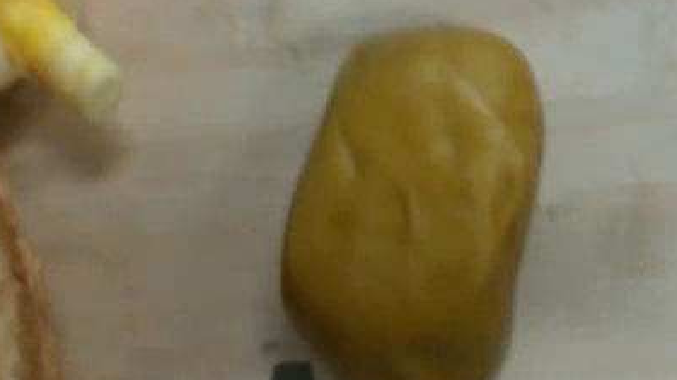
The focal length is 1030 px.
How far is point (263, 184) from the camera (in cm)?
28.1
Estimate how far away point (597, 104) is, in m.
0.270
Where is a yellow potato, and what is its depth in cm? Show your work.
Location: (416, 190)
Opposite edges: (295, 191), (524, 235)
Size in the image = sqrt((524 - 295)^2 + (235 - 191)^2) = 233 px
Actual size: about 5.5 cm
Depth = focal length * actual size / size in the image = 1030 * 5.5 / 233 = 24.3 cm
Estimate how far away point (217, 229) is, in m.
0.281
